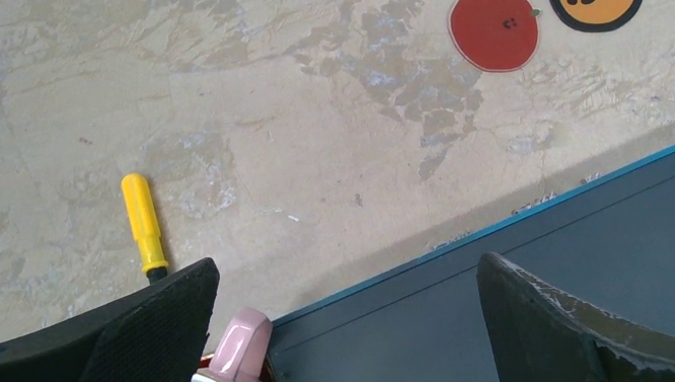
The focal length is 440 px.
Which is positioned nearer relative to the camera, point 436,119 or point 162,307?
point 162,307

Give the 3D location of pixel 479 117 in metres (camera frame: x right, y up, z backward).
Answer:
(0.120, 0.062, -0.355)

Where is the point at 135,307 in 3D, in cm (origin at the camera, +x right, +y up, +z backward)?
(-4.5, -2.6, -10.1)

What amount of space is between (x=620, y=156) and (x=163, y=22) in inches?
16.34

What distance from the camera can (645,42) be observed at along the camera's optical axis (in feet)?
1.171

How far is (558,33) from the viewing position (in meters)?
0.367

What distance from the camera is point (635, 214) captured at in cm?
28.1

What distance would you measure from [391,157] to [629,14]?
252 millimetres

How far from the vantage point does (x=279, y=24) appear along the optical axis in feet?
1.304

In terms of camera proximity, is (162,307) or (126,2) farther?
(126,2)

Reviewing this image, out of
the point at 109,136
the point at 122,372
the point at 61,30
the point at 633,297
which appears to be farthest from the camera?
the point at 61,30

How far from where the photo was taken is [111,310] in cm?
10.1

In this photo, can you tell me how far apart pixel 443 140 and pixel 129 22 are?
1.004 ft

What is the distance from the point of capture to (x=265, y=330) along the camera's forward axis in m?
0.251

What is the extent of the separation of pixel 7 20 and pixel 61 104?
0.109 m

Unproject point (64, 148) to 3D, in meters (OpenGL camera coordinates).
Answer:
(-0.230, 0.036, -0.386)

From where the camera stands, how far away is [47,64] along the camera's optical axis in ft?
1.346

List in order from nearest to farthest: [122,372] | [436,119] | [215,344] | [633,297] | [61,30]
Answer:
[122,372]
[633,297]
[215,344]
[436,119]
[61,30]

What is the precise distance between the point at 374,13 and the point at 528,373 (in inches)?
14.02

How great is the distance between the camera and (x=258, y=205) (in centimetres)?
35.6

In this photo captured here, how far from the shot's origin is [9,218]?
1.229 ft

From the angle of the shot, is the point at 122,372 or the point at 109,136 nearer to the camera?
the point at 122,372

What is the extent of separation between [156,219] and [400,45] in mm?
250
